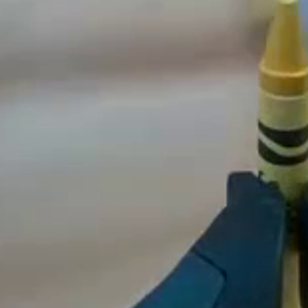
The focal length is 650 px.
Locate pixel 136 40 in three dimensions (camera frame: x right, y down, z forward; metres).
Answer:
(-0.006, -0.038, 0.217)

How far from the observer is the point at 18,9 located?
0.20 meters

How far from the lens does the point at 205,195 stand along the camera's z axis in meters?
0.24

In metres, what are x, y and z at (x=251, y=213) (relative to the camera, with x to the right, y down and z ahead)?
(0.013, 0.008, 0.086)

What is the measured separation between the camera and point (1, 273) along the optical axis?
201 millimetres

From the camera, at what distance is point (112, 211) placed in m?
0.22

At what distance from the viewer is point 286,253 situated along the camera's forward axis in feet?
0.29

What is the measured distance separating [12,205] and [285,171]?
0.12m

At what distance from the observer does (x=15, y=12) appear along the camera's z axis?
0.19m

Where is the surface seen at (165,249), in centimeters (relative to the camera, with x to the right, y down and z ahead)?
(0.5, 3.3, 23.1)

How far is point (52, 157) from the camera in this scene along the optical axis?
8.08 inches

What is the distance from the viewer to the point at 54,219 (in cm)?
20.8

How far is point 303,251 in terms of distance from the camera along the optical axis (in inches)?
3.48
